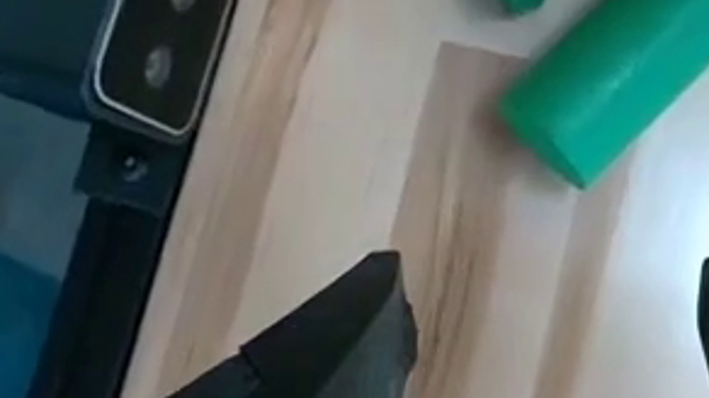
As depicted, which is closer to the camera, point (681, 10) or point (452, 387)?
point (681, 10)

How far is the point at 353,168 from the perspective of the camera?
0.666ft

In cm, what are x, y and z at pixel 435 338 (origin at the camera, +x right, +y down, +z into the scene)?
(2.1, 3.4, 19.6)

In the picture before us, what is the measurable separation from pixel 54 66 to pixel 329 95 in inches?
2.69

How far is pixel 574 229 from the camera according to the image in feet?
0.63

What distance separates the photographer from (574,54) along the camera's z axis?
0.563 feet

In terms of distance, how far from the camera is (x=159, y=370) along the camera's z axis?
20.6 cm

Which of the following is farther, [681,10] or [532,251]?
[532,251]

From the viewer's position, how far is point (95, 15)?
159mm

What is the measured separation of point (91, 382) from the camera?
0.21m

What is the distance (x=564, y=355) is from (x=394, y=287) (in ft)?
0.35

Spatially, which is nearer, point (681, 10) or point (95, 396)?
point (681, 10)

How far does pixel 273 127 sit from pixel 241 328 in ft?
0.17

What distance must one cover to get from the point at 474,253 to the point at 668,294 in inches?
1.93

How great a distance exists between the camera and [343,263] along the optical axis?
0.20 metres

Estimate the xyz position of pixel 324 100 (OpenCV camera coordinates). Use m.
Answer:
(-0.007, -0.025, 0.206)

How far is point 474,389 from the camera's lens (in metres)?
0.19

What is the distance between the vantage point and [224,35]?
8.32 inches

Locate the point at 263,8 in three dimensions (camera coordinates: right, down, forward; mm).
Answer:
(-23, -50, 210)

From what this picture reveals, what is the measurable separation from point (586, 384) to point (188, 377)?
0.10 m

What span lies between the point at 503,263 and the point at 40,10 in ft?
0.38
